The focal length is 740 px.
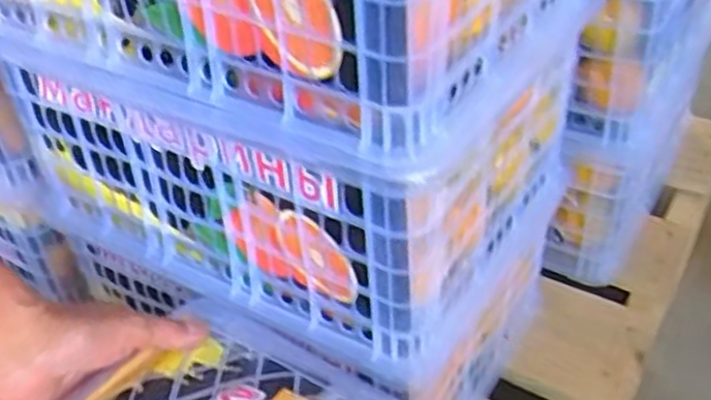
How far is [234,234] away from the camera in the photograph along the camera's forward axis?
0.540 metres

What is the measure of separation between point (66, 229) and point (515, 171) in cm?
40.5

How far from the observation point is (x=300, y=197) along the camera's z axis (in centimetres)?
46.8

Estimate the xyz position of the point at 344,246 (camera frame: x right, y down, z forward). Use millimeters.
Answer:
(-7, 29, 465)

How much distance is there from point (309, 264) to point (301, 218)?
39 mm

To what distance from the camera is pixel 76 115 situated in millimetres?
570

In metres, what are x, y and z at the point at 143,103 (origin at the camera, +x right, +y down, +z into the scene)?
(-0.145, -0.066, 0.512)

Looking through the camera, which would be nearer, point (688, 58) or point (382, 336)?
point (382, 336)

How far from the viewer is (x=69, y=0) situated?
0.497m

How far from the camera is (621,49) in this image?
620mm

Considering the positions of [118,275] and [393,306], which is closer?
[393,306]

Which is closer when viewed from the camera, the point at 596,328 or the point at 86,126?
the point at 86,126

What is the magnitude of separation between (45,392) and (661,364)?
0.647 meters

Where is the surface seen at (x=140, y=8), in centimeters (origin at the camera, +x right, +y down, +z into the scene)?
(-13.3, -11.8, 46.2)

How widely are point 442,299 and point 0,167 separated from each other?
1.492 ft

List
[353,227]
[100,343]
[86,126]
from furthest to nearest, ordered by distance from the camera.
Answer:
[86,126] → [100,343] → [353,227]

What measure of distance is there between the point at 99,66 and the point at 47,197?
8.37 inches

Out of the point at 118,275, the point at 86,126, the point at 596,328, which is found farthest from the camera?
the point at 596,328

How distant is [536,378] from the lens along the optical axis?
0.723 m

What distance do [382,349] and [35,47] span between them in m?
0.325

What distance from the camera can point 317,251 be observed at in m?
0.487

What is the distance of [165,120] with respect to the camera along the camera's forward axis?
1.662 feet

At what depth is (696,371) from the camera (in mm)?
827
